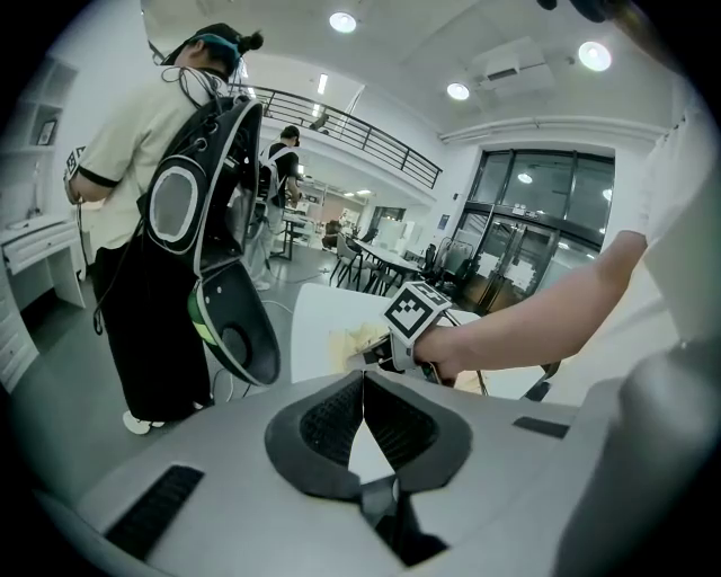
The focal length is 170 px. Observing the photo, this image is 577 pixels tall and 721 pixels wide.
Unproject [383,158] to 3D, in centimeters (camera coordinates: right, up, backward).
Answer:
(59.9, 373.4, -423.0)

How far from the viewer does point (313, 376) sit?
28.9 centimetres

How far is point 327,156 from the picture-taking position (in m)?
3.661

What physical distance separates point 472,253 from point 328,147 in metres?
4.608

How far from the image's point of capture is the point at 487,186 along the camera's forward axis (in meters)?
3.845

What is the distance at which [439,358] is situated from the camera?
0.695 ft

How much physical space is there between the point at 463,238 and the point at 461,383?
502.1 centimetres

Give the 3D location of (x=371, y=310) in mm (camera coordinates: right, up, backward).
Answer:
(31, -88, -627)

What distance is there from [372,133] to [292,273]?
175.58 inches

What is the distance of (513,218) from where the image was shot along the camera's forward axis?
10.092ft

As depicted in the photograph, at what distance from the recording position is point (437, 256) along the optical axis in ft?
15.296

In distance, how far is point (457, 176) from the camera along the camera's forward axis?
427.3 cm

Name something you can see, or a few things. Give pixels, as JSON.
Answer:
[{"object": "black backpack rig", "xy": [186, 209]}, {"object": "person", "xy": [124, 158]}]

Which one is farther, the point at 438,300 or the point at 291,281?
the point at 291,281

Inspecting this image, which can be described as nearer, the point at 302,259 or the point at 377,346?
the point at 377,346

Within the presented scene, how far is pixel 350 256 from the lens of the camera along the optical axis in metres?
2.311

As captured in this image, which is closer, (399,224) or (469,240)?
(469,240)

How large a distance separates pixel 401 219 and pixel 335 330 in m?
7.025
